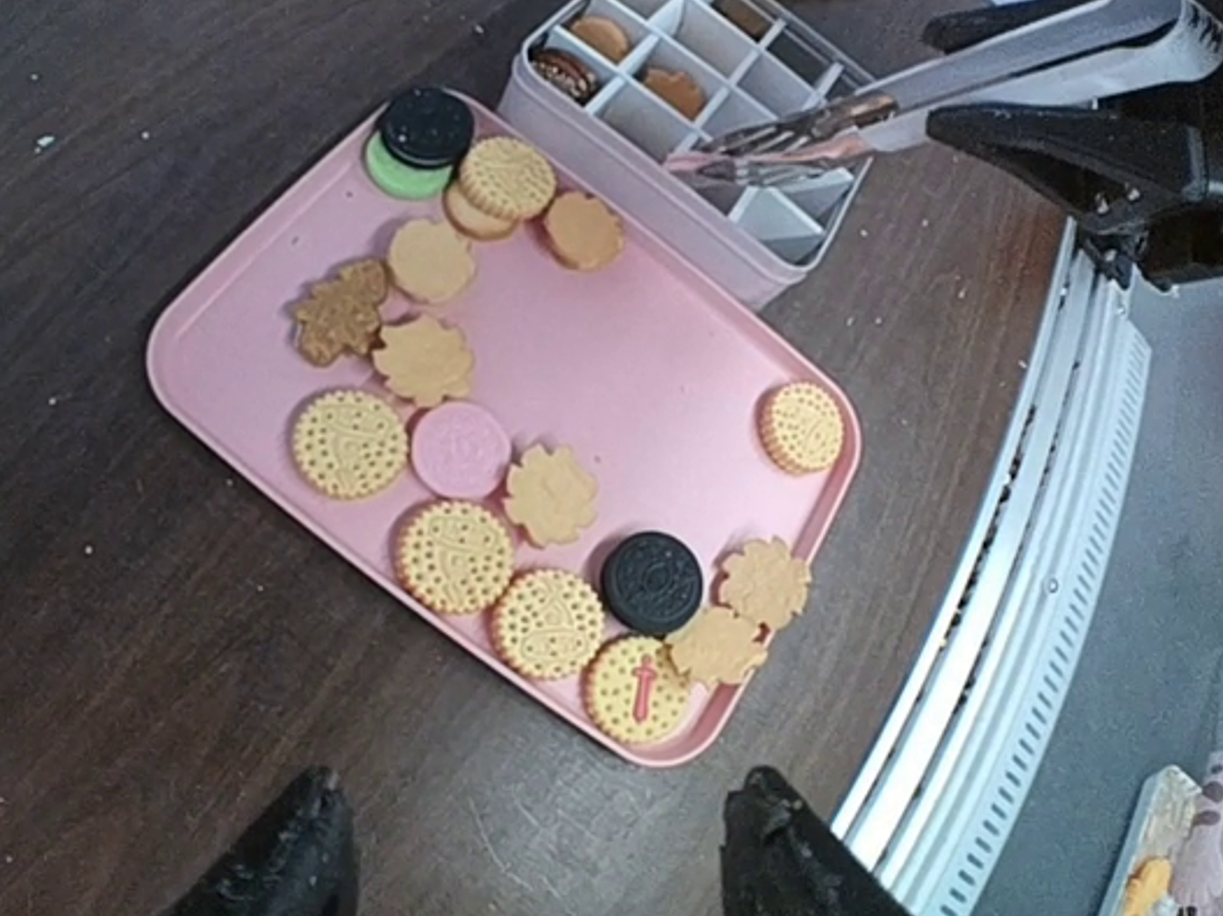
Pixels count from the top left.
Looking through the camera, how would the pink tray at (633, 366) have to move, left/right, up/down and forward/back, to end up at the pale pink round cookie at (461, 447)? 7.9 centimeters left, 3.7 centimeters down, 4.1 centimeters back
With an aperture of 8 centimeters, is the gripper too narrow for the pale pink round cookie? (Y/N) N
